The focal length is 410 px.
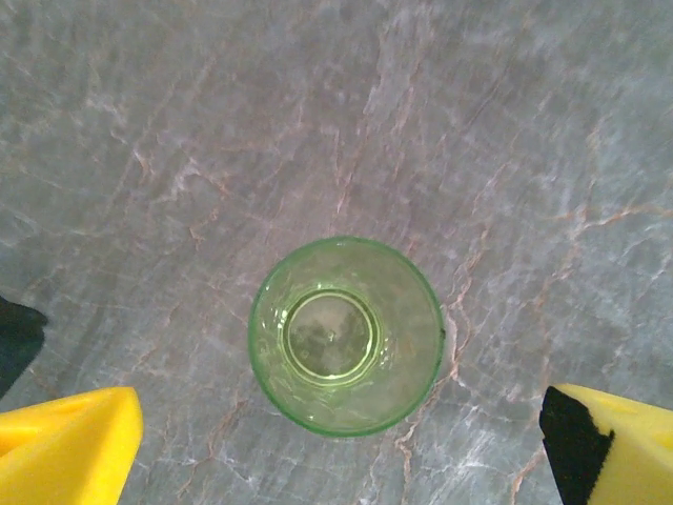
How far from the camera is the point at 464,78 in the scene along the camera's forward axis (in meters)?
0.272

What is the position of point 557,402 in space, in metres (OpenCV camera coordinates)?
(0.048, 0.031, 0.087)

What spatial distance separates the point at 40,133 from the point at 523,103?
11.77 inches

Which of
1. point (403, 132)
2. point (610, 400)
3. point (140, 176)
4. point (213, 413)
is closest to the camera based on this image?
point (610, 400)

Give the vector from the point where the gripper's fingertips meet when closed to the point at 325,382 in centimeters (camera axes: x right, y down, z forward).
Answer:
(-0.4, 3.4, 12.7)

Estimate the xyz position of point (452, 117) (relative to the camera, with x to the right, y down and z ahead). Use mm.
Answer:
(78, -88, 265)

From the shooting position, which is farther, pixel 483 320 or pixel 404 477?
pixel 483 320

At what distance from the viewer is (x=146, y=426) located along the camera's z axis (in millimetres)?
211

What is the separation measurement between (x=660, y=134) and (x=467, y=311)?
0.188 metres

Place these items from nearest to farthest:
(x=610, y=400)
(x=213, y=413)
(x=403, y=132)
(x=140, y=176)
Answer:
(x=610, y=400) < (x=213, y=413) < (x=140, y=176) < (x=403, y=132)

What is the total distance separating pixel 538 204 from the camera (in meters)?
0.258

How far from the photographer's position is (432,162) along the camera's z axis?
25.7 centimetres

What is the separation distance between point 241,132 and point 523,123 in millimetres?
181

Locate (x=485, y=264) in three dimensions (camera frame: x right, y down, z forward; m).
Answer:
(0.092, 0.007, 0.246)

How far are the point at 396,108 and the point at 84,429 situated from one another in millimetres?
240

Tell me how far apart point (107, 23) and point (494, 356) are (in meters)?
0.309

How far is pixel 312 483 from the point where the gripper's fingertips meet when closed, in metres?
0.146

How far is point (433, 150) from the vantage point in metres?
0.259

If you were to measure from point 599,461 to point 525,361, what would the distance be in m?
0.176

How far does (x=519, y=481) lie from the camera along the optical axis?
0.222 m

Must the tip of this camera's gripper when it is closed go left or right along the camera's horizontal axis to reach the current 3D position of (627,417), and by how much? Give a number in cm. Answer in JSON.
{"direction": "right", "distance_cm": 5.2}

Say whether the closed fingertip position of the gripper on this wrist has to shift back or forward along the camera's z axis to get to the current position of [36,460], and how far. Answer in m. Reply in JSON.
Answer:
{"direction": "back", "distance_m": 0.027}

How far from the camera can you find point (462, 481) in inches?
8.64

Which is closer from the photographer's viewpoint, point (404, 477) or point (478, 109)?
point (404, 477)

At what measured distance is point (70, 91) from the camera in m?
0.244

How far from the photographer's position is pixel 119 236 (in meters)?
0.229

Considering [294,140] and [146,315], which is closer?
[146,315]
